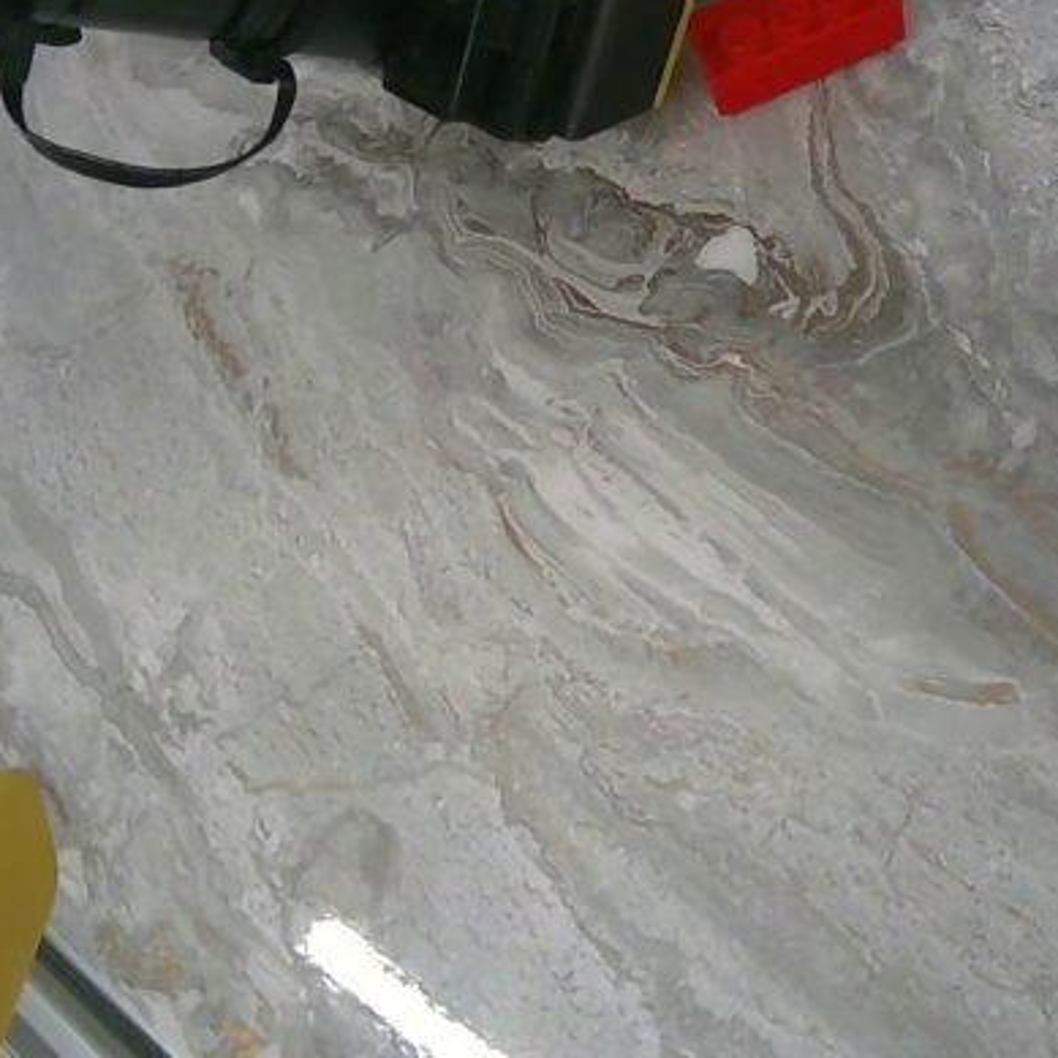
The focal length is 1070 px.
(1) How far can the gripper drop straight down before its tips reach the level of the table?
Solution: The tips are 20.4cm up.
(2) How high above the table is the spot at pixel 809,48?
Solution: It's 1.5cm up.
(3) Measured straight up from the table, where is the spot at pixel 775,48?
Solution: Its height is 1.9cm.
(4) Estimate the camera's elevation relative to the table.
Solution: The camera is at 29.7cm.
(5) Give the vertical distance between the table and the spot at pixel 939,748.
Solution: It's 0.0cm up.
